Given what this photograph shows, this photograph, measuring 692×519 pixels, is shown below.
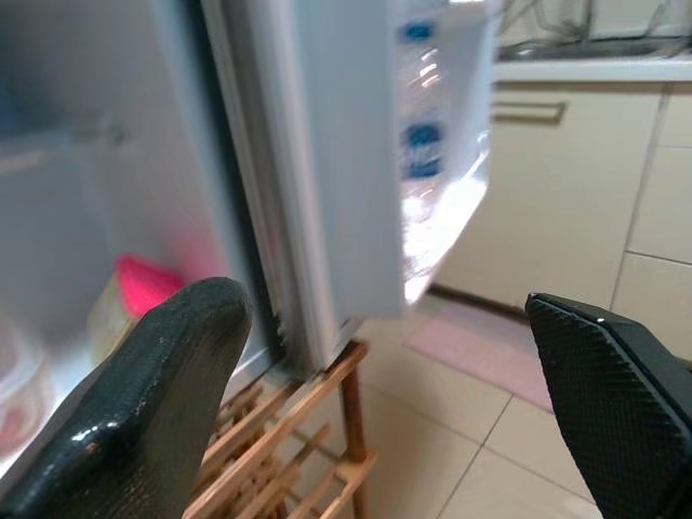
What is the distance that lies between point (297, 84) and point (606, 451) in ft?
0.889

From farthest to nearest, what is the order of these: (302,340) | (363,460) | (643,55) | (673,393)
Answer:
(643,55) → (363,460) → (302,340) → (673,393)

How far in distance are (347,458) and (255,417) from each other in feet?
0.817

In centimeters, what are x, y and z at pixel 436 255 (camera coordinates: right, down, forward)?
(7.6, -0.3, 38.5)

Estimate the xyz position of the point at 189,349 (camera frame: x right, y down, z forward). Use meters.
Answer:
(-0.025, 0.014, 0.069)

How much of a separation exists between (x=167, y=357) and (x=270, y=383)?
0.327m

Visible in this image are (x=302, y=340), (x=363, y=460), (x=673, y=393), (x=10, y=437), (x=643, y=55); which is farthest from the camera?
(x=643, y=55)

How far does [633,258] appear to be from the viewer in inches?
39.14

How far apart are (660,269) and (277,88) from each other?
100.7 centimetres

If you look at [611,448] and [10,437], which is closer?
[611,448]

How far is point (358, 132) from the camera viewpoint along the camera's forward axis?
0.295 metres

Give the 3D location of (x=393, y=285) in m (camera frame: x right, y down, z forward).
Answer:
(0.034, 0.021, 0.346)

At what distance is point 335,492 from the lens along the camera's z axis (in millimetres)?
552

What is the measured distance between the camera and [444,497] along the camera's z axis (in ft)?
2.843

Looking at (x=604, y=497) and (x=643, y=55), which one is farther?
(x=643, y=55)

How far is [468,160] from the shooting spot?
0.496 m

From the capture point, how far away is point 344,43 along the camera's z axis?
0.274 m

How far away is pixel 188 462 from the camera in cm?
7.1

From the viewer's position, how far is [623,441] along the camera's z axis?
0.068 meters

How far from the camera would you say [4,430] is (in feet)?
0.917

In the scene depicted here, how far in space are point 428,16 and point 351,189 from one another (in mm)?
130

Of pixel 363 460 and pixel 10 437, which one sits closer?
pixel 10 437

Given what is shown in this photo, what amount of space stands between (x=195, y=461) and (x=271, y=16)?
27.6 cm
